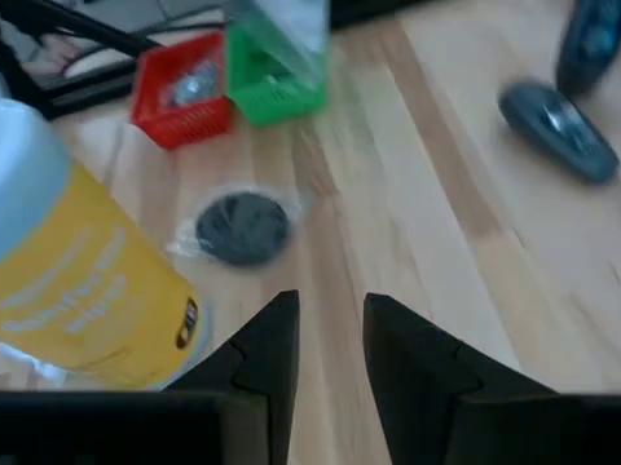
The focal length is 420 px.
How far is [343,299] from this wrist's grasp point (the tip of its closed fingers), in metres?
0.236

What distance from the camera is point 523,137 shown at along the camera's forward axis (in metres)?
0.382

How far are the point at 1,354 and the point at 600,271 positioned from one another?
0.513 metres

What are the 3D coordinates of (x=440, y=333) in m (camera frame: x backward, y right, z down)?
(-0.081, 0.025, 0.019)

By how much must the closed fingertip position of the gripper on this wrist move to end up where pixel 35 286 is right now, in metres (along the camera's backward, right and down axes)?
(-0.090, -0.141, 0.007)

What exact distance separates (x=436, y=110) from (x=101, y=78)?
19.73 inches

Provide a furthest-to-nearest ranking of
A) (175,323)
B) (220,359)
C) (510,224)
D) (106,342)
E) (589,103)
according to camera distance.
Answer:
(589,103) > (510,224) > (175,323) > (106,342) > (220,359)

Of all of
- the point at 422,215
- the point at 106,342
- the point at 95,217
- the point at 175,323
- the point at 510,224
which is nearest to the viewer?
the point at 95,217

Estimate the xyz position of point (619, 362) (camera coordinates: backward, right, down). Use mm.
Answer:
(-274, 195, 82)

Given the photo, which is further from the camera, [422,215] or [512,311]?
[422,215]

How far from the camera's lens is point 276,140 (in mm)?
475

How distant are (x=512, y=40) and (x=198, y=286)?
436 millimetres

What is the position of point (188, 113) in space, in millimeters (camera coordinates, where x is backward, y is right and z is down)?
(-461, -136, -133)

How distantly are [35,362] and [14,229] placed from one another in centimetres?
22.6

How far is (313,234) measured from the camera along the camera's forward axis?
0.386 m

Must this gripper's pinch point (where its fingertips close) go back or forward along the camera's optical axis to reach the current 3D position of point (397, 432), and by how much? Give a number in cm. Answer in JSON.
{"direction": "back", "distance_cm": 2.7}

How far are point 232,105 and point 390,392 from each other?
0.466 meters

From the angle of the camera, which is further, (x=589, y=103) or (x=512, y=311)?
(x=589, y=103)

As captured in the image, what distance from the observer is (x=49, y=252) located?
19.9 cm

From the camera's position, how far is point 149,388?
309 millimetres

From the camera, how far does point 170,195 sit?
46.0cm

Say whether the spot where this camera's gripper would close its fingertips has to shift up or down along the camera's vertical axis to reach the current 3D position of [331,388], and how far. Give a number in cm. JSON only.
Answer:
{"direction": "down", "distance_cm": 9.3}

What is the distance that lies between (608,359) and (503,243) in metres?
0.104

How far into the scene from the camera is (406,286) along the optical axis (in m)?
0.336

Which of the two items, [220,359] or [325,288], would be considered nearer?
[220,359]

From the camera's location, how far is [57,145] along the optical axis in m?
0.212

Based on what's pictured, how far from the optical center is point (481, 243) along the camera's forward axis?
34.4 centimetres
